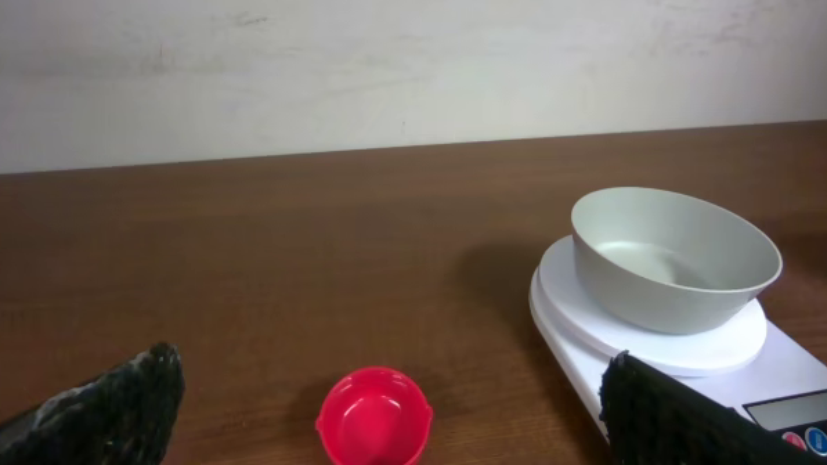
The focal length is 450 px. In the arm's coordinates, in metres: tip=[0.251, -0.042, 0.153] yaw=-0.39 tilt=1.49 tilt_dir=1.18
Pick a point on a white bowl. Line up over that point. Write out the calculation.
White bowl: at (676, 260)
Spot straight below the gripper: below the picture
Gap right in the picture ≈ 0.200 m
Gap up in the picture ≈ 0.200 m
Picture right, in the arm's axes = (cos(yaw), sin(yaw)) = (cos(-0.39), sin(-0.39)) = (0.925, -0.380)
Picture up, in the arm's axes = (-sin(yaw), cos(yaw)) = (0.380, 0.925)
Move = gap right · picture right + gap up · picture up = 0.200 · (0.925, -0.380) + 0.200 · (0.380, 0.925) = (0.261, 0.109) m
New position = tip + move = (0.251, -0.042) + (0.261, 0.109) = (0.512, 0.067) m
Distance to move = √(0.261² + 0.109²) = 0.283 m
Lined up to begin with (within 0.02 m)? 0.283 ≥ 0.02, so no
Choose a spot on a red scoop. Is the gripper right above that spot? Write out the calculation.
Red scoop: at (371, 414)
Spot straight below the gripper: below the picture
Gap right in the picture ≈ -0.019 m
Gap up in the picture ≈ 0.096 m
Picture right, in the arm's axes = (cos(yaw), sin(yaw)) = (cos(-0.39), sin(-0.39)) = (0.925, -0.380)
Picture up, in the arm's axes = (-sin(yaw), cos(yaw)) = (0.380, 0.925)
Move = gap right · picture right + gap up · picture up = -0.019 · (0.925, -0.380) + 0.096 · (0.380, 0.925) = (0.019, 0.096) m
New position = tip + move = (0.251, -0.042) + (0.019, 0.096) = (0.270, 0.054) m
Distance to move = √(0.019² + 0.096²) = 0.098 m
Lined up (within 0.02 m)? 0.098 ≥ 0.02, so no
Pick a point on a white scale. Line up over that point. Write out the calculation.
White scale: at (563, 318)
Spot straight below the gripper: below the picture
Gap right in the picture ≈ 0.105 m
Gap up in the picture ≈ 0.155 m
Picture right, in the arm's axes = (cos(yaw), sin(yaw)) = (cos(-0.39), sin(-0.39)) = (0.925, -0.380)
Picture up, in the arm's axes = (-sin(yaw), cos(yaw)) = (0.380, 0.925)
Move = gap right · picture right + gap up · picture up = 0.105 · (0.925, -0.380) + 0.155 · (0.380, 0.925) = (0.156, 0.103) m
New position = tip + move = (0.251, -0.042) + (0.156, 0.103) = (0.407, 0.061) m
Distance to move = √(0.156² + 0.103²) = 0.187 m
Lined up to begin with (within 0.02 m)? 0.187 ≥ 0.02, so no
